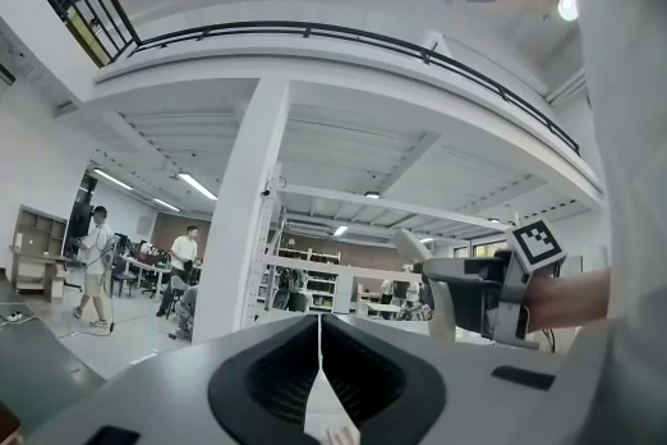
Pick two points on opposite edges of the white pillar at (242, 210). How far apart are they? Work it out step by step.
Physical size ≈ 23.6 cm
Opposite edges: (216, 204), (259, 214)
Size in the image = √((259 - 216)² + (214 - 204)²) = 44 px
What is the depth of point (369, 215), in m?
1.456
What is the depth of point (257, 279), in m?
0.998
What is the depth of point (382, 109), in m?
1.336
